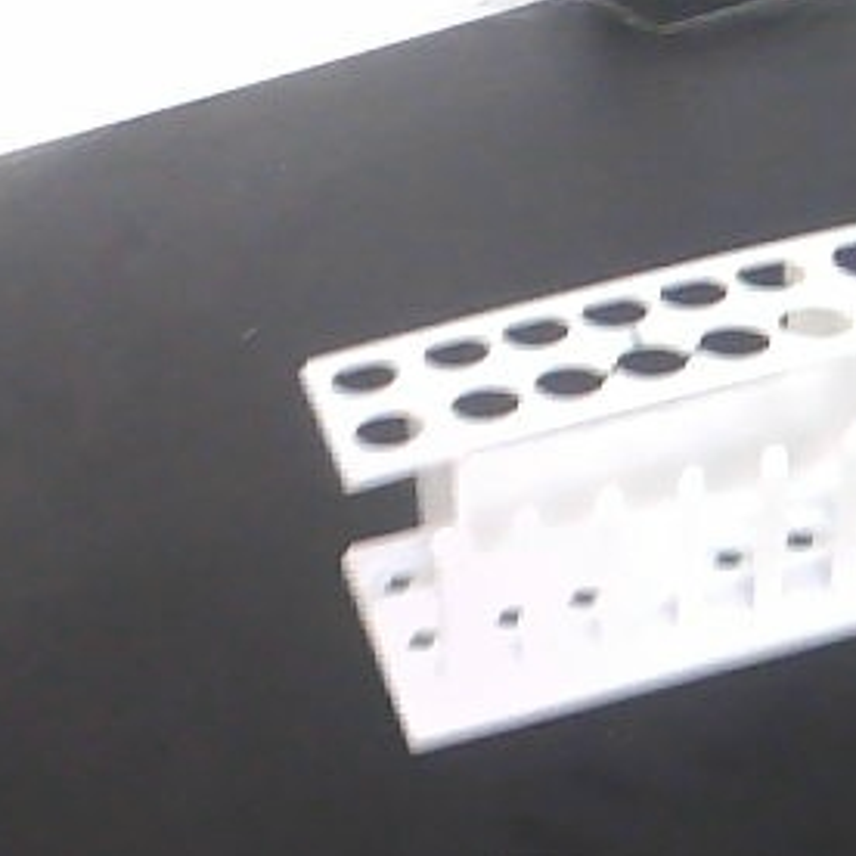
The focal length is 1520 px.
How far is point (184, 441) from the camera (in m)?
0.665
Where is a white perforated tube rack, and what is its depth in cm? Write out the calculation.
Location: (674, 491)
Edge pixels: (635, 279), (737, 665)
Apparent size = √((737 − 635)² + (665 − 279)²) = 399 px
Physical size ≈ 13.8 cm
Distance from the camera = focal length × physical size / apparent size = 1520 × 13.8 / 399 = 52.6 cm
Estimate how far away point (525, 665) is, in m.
0.524
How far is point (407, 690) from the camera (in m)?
0.523
